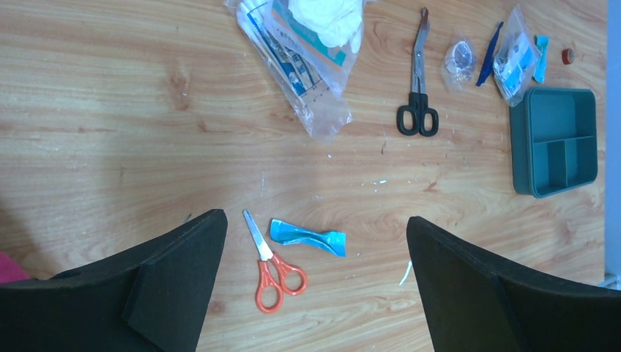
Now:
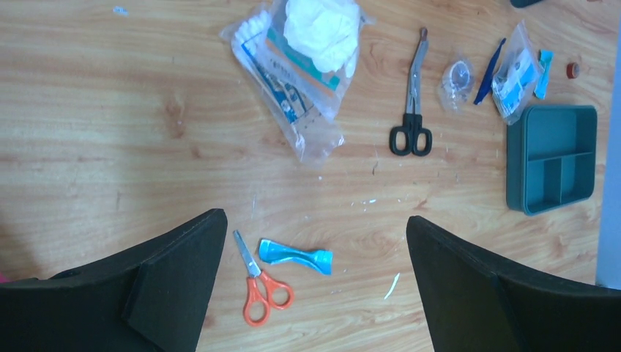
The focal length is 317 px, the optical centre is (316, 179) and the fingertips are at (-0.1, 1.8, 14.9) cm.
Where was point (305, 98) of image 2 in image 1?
[312, 71]
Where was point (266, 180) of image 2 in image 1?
[275, 157]
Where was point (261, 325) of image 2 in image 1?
[275, 312]
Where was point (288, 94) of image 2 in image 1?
[295, 66]
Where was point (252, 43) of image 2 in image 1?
[257, 13]
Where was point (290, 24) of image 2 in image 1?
out of view
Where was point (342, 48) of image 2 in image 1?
[347, 23]
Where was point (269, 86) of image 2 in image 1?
[276, 57]
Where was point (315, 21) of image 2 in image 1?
out of view
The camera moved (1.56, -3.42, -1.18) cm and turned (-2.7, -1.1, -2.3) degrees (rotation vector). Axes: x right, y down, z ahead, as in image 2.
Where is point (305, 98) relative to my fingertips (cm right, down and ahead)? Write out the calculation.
In image 1: (312, 71)
Lens distortion: small
With the camera's turn undone = (312, 71) rotated by (2.7, 1.1, 2.3) degrees = (323, 54)
Shift in y = 54 - 98 = -44 px
Pixels from centre = 54 - 179 = -125 px
Depth = (focal length * move down - pixels from centre * move ahead) / shift = (317 * (-3.42) - (-125) * (-1.18)) / (-44) = (-1084.14 - 147.5) / (-44) = -1231.64 / (-44) = 28.0 cm
Right of the camera = (x - centre x) * depth / focal length = (305 - 316) * 28.0 / 317 = -1.0 cm
Down from the camera = (y - centre y) * depth / focal length = (98 - 179) * 28.0 / 317 = -7.2 cm
From the fingertips = (right, down, depth) - fingertips = (-1.0, -7.2, 28.0) - (-0.1, 1.8, 14.9) = (-0.9, -9.0, 13.1) cm
Between the fingers? no
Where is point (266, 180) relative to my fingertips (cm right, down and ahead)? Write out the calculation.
In image 1: (275, 157)
Lens distortion: small
With the camera's turn undone = (275, 157) rotated by (2.7, 1.1, 2.3) degrees = (282, 140)
Shift in y = 140 - 180 = -40 px
Pixels from centre = 140 - 179 = -39 px
Depth = (focal length * move down - pixels from centre * move ahead) / shift = (317 * (-3.42) - (-39) * (-1.18)) / (-40) = (-1084.14 - 46.02) / (-40) = -1130.16 / (-40) = 28.3 cm
Right of the camera = (x - centre x) * depth / focal length = (266 - 316) * 28.3 / 317 = -4.5 cm
Down from the camera = (y - centre y) * depth / focal length = (180 - 179) * 28.3 / 317 = 0.1 cm
From the fingertips = (right, down, depth) - fingertips = (-4.5, 0.1, 28.3) - (-0.1, 1.8, 14.9) = (-4.4, -1.7, 13.4) cm
Between the fingers? no
